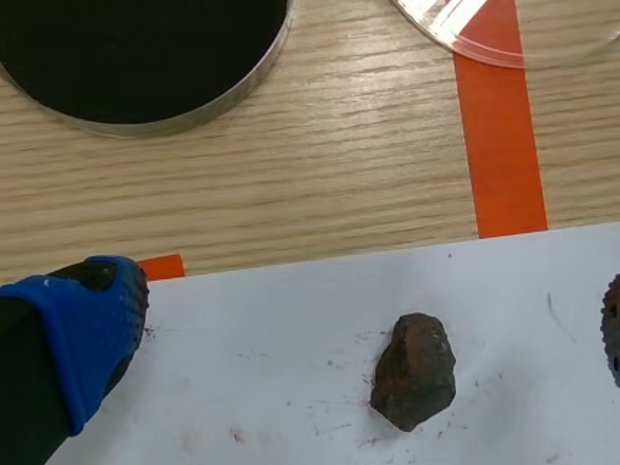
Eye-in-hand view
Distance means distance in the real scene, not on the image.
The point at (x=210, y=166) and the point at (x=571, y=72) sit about 10.6 cm from each other.
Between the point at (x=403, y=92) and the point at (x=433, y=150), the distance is 1.8 cm.
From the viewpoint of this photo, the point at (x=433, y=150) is 15.9 cm away.
